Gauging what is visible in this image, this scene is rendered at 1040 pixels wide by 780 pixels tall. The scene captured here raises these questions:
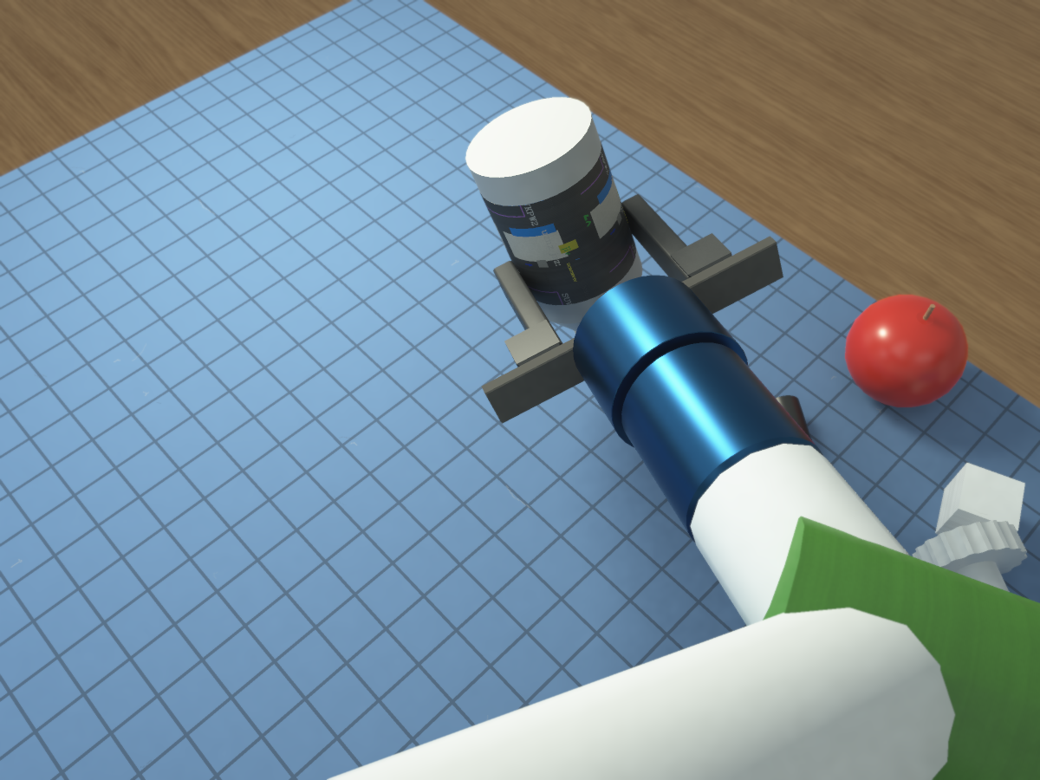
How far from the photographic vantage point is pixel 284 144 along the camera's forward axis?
2.053 ft

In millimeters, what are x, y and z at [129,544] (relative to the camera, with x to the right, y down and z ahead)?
(-196, 78, 457)

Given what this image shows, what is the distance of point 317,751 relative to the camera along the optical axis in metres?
0.403

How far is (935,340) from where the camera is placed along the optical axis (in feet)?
1.540

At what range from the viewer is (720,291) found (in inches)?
14.85

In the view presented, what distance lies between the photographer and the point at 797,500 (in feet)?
0.880

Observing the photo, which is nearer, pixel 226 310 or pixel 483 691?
pixel 483 691

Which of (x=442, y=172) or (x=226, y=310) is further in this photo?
(x=442, y=172)

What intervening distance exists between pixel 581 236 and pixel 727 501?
161 mm

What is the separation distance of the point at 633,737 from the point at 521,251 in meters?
0.282

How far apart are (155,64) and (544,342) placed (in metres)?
1.835

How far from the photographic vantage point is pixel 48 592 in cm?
44.2

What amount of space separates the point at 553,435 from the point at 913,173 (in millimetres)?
1530

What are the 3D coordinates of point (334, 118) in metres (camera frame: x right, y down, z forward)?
(-0.131, -0.192, 0.642)

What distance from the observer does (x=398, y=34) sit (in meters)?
0.698

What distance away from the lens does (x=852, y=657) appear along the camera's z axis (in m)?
0.203

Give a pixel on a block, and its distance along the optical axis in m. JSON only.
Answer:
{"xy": [979, 499], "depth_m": 0.448}

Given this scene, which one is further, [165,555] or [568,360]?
[165,555]
